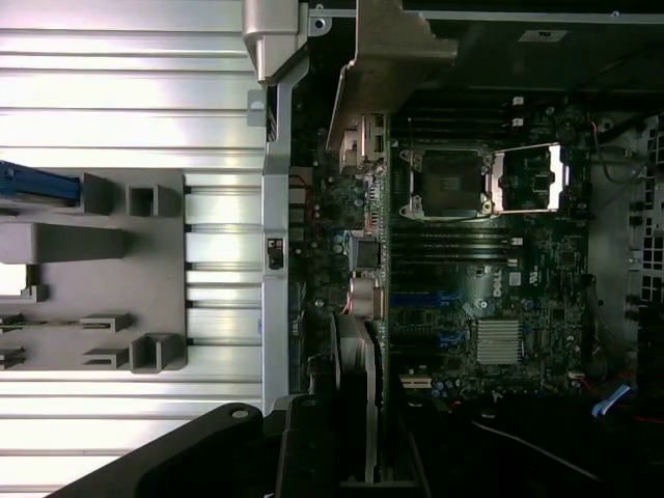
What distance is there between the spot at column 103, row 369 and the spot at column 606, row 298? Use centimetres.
roughly 52.3 centimetres
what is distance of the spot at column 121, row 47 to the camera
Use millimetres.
roughly 417 millimetres
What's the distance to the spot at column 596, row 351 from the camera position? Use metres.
roughly 0.413 metres
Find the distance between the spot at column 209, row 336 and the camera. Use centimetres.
roughly 42.9 centimetres
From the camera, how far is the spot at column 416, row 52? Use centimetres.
roughly 9.6 centimetres
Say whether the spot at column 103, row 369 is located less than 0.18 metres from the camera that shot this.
no
